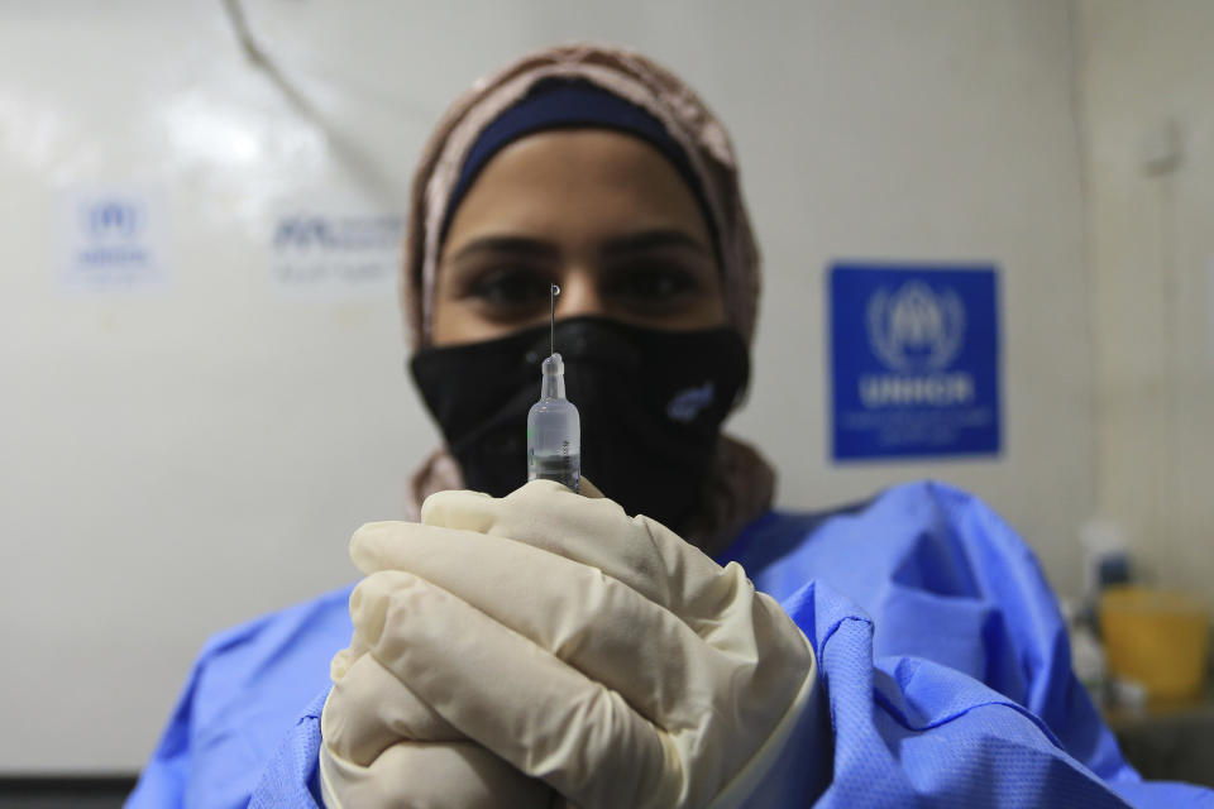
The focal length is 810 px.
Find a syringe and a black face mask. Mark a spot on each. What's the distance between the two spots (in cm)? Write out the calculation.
Syringe: at (553, 421), depth ≈ 22.3 cm
Black face mask: at (610, 396), depth ≈ 32.4 cm
Offset in the image plane ≈ 1.8 cm
Depth offset = 32.4 - 22.3 = 10.1 cm
Total distance = √(offset in the image plane² + depth offset²) = √(1.8² + 10.1²) = 10.3 cm
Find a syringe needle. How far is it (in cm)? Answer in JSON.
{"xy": [553, 317], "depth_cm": 26.0}
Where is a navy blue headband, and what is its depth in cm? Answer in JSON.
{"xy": [570, 114], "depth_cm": 39.3}
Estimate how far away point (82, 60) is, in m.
0.677
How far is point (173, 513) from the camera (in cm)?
66.8
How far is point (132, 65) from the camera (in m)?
0.677
